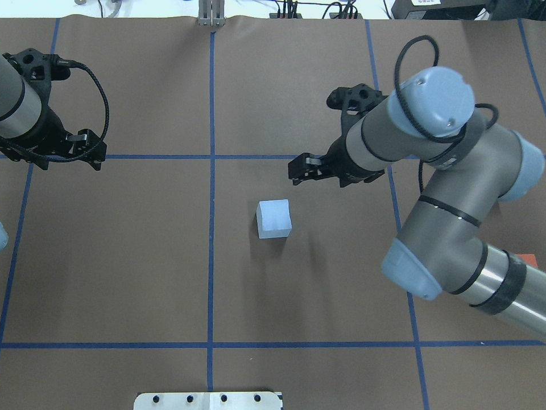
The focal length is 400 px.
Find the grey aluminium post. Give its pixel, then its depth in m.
(211, 13), 0.991 m
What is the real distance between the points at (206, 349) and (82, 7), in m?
1.048
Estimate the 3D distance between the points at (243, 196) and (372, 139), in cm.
39.2
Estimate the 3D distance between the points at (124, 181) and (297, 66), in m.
0.510
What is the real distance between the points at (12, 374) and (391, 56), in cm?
109.9
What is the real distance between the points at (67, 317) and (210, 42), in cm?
72.9
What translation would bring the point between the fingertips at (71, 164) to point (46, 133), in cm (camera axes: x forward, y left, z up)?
-15.0, -2.3, 2.5
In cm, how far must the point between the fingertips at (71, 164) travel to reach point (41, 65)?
18.3
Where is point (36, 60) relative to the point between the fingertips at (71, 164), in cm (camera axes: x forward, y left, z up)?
-14.0, -0.5, 12.4
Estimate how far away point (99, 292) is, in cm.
79.1
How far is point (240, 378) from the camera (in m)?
0.739
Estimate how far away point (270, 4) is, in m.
1.205
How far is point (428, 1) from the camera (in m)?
1.120
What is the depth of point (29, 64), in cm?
53.1
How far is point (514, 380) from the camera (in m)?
0.742
